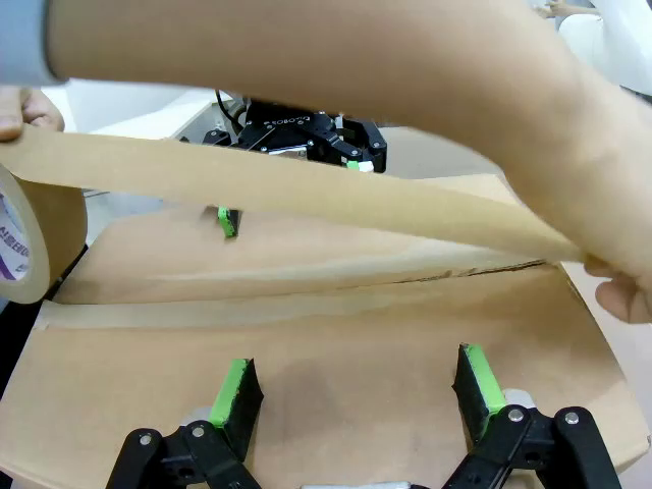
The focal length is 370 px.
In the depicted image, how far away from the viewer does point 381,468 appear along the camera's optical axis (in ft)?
0.374

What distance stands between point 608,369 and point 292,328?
0.151 m

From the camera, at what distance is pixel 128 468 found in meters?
0.078

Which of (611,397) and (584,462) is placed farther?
(611,397)

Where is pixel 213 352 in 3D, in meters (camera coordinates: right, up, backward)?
(-0.054, -0.049, -0.166)

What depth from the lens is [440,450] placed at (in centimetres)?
11.6

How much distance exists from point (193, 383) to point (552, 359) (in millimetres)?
161

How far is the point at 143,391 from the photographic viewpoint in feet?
0.489

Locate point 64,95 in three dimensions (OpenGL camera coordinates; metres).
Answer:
(-1.119, 0.663, -1.203)

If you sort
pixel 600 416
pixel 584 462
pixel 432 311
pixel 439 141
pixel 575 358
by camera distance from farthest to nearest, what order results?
pixel 439 141 → pixel 432 311 → pixel 575 358 → pixel 600 416 → pixel 584 462

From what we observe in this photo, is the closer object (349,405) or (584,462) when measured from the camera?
(584,462)

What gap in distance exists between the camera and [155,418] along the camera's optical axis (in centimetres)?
13.8

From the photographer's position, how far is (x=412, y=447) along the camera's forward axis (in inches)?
4.68

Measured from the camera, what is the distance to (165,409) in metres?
0.141

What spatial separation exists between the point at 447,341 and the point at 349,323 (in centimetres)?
4.7

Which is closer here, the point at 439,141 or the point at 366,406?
the point at 366,406

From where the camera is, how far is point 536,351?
14.2 centimetres

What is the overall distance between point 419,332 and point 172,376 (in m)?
0.116

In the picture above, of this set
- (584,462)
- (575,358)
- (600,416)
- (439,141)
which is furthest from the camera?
(439,141)

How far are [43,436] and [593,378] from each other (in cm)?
25.4

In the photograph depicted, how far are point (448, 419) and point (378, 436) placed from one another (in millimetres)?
28

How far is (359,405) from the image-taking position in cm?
13.7

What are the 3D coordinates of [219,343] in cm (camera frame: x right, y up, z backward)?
(-5.2, -4.5, -17.1)
